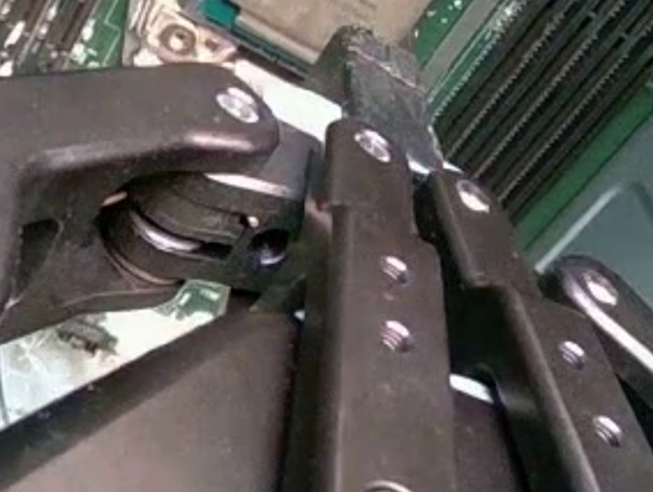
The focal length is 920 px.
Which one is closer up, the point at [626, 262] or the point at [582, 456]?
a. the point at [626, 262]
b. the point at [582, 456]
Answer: b. the point at [582, 456]
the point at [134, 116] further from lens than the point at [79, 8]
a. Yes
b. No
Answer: b. No
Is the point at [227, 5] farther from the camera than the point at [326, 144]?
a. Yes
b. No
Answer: a. Yes
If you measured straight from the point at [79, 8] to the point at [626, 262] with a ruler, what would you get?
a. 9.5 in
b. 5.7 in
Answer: b. 5.7 in
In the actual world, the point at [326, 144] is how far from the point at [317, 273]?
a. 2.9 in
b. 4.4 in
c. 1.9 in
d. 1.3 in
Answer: d. 1.3 in
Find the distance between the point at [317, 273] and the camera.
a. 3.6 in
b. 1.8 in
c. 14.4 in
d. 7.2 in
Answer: a. 3.6 in
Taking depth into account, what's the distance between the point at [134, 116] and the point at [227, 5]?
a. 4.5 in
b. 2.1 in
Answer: a. 4.5 in
